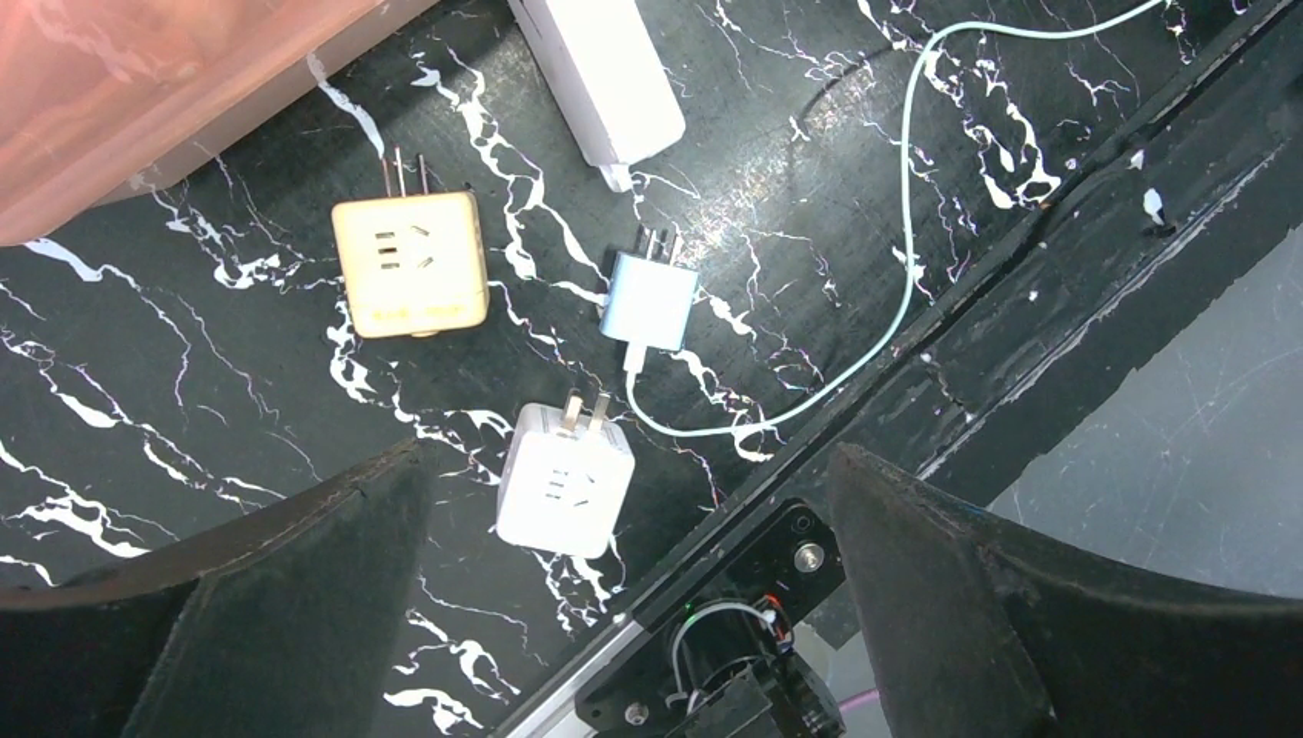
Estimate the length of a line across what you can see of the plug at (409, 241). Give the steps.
Physical span ≈ 5.7 cm
Endpoints: (340, 255), (477, 229)
Span in pixels = √((477 - 340)² + (255 - 229)²) = 139 px
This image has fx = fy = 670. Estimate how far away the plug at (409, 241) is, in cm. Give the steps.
Depth = focal length × physical span / span in pixels = 670 × 5.7 / 139 = 27.5 cm
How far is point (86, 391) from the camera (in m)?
0.32
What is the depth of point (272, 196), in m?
0.31
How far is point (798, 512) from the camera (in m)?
0.42
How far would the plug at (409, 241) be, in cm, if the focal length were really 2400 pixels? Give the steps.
Depth = focal length × physical span / span in pixels = 2400 × 5.7 / 139 = 98.4 cm
